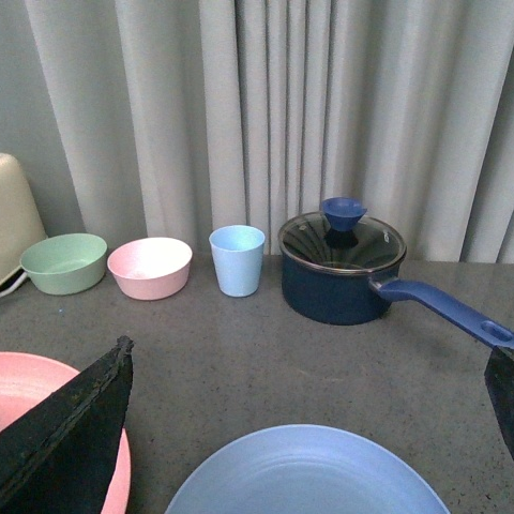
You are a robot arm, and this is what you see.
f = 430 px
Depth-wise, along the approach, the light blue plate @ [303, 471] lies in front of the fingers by 5.8 in.
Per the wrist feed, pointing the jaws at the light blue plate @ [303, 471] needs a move down.
